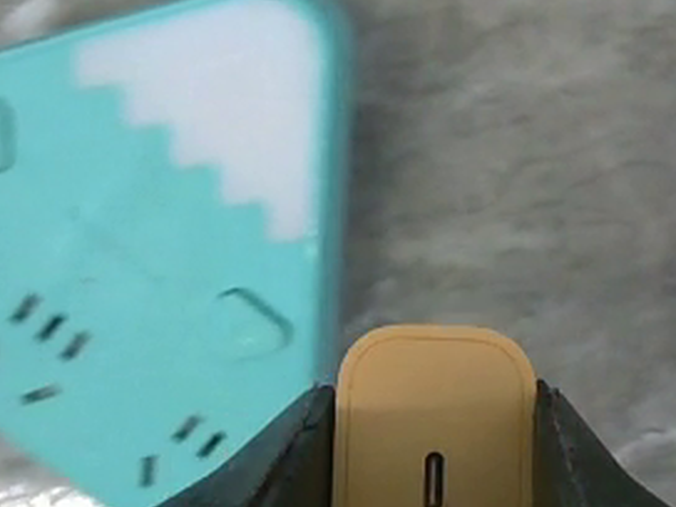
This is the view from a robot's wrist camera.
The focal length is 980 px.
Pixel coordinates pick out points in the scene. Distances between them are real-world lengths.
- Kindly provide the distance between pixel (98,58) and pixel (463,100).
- Approx. 90 mm.
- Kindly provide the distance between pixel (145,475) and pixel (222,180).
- Approx. 69 mm.
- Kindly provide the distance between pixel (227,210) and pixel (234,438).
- Approx. 50 mm.
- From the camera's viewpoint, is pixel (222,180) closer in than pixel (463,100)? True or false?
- True.
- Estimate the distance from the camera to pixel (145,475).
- Approx. 219 mm.
